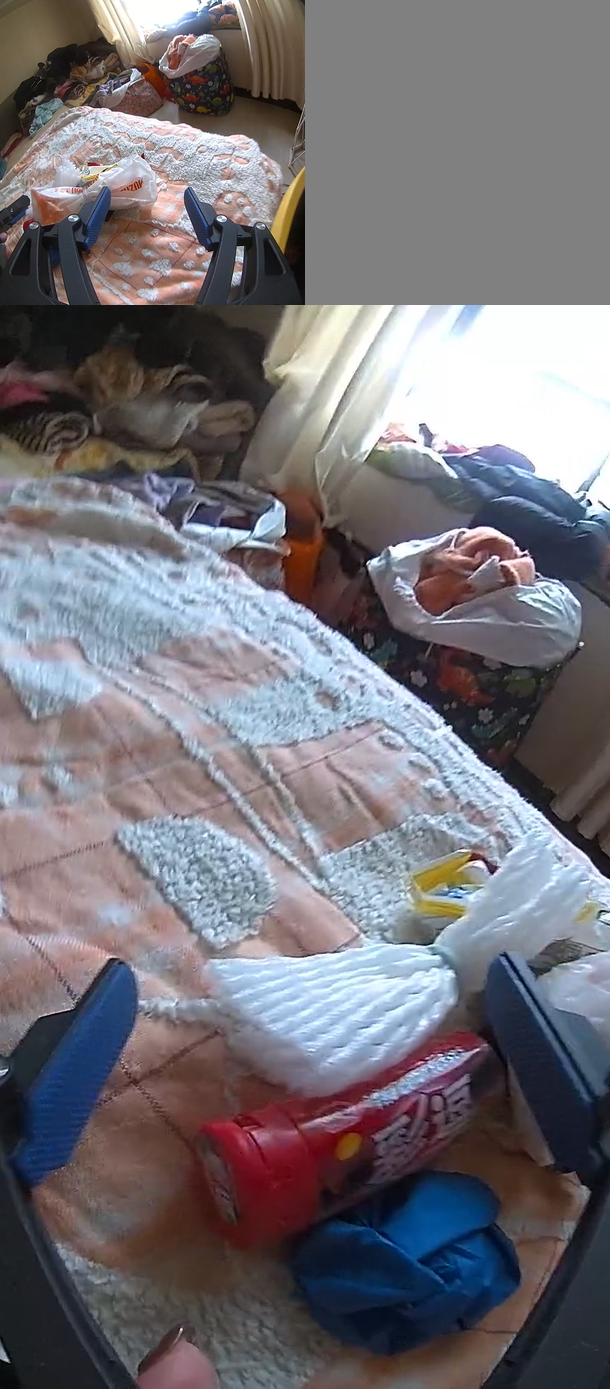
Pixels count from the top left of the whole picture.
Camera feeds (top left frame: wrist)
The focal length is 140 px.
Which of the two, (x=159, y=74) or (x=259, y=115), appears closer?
(x=259, y=115)

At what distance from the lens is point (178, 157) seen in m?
0.21

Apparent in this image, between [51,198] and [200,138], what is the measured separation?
0.754ft

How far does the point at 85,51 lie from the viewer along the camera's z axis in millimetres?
1175

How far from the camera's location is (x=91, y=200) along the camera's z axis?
5.92 inches

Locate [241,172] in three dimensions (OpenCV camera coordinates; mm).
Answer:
(114, 26, 158)

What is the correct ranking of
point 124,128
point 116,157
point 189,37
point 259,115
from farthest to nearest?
point 259,115
point 189,37
point 124,128
point 116,157

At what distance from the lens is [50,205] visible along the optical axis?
0.13 m

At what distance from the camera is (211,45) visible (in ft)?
2.20

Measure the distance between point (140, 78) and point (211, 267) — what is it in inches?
55.28

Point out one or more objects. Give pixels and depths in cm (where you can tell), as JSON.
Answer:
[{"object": "yellow-rimmed bin", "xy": [294, 202]}, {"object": "curtains", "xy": [275, 47]}, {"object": "dinosaur-print hamper", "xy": [205, 92], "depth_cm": 87.5}]

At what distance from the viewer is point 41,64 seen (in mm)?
1270

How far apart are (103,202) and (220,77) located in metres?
1.01

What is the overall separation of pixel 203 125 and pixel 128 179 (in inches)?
37.63

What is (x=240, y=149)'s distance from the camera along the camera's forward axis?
185 millimetres

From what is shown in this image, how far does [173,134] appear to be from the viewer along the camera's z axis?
9.87 inches

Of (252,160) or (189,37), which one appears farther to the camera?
(189,37)

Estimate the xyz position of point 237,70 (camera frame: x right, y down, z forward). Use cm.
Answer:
(69.2, -66.6, 87.8)
